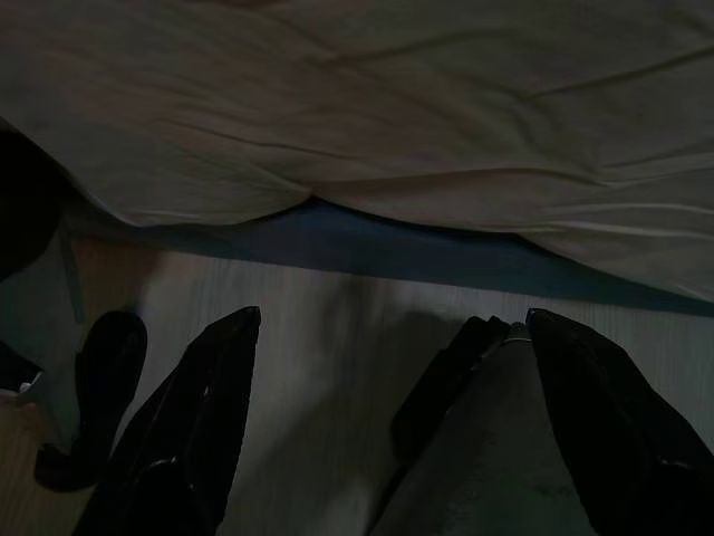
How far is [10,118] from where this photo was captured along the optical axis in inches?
6.97

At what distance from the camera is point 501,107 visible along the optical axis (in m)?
0.14

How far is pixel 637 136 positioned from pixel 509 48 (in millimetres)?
60

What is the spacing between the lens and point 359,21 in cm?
11.1

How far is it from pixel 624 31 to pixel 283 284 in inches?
17.68

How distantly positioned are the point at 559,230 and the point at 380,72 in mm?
147

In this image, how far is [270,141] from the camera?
177 mm

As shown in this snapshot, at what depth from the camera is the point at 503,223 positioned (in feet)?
0.78

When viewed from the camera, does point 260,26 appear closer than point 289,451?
Yes

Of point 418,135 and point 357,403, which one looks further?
point 357,403

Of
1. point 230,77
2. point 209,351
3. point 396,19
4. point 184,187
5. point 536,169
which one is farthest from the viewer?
point 184,187

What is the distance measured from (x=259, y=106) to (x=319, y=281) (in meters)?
0.38

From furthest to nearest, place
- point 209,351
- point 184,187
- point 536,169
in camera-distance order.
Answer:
point 184,187 > point 536,169 > point 209,351

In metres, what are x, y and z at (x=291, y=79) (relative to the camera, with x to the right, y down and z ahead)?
(-0.020, -0.055, 0.137)

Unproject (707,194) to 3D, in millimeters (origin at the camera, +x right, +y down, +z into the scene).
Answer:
(134, -25, 170)

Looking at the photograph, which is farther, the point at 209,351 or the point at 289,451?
the point at 289,451

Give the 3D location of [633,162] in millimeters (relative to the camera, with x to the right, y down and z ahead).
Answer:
(97, -34, 156)

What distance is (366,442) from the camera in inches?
19.41

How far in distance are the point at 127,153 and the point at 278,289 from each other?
1.096 feet

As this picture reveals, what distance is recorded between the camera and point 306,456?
496mm

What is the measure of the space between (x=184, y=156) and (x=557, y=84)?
151 mm

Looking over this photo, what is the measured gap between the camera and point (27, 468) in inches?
18.59

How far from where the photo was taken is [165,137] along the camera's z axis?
0.600 feet
